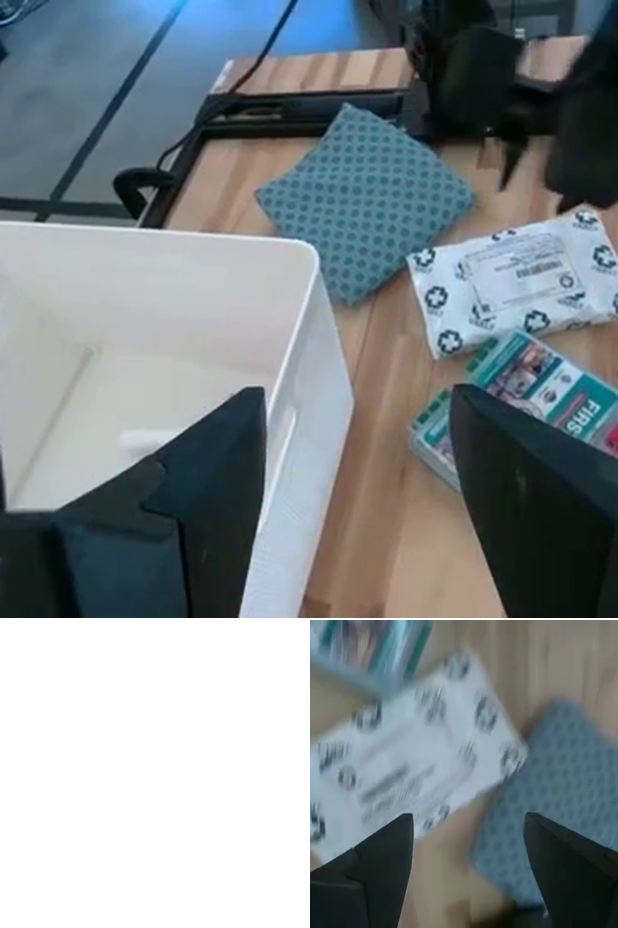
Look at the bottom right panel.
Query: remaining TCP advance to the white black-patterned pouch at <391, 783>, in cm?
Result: roughly 9.9 cm
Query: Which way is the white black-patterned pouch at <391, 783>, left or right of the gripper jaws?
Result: left
